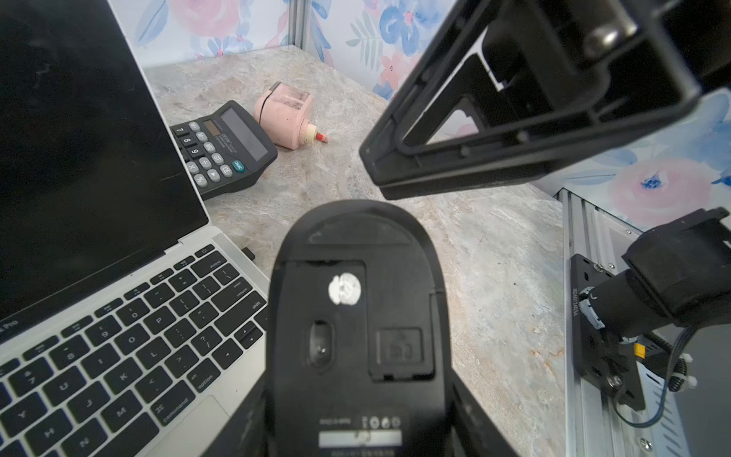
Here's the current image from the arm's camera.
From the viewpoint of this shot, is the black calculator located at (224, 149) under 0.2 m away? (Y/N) N
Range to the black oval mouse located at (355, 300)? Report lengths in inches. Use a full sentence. The black oval mouse located at (355, 300) has a depth from the camera of 2.9 in.
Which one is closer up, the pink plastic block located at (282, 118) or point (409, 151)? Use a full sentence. In this photo, of the pink plastic block located at (282, 118) and point (409, 151), the one closer to the camera is point (409, 151).
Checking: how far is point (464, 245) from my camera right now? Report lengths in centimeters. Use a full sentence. Looking through the camera, point (464, 245) is about 36.6 cm away.
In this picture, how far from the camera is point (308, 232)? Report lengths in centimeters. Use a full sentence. The depth of point (308, 232) is 7.8 cm.
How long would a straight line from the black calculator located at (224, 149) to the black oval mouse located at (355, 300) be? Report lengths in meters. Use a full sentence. In the real scene, the black calculator located at (224, 149) and the black oval mouse located at (355, 300) are separated by 0.314 m, point to point.
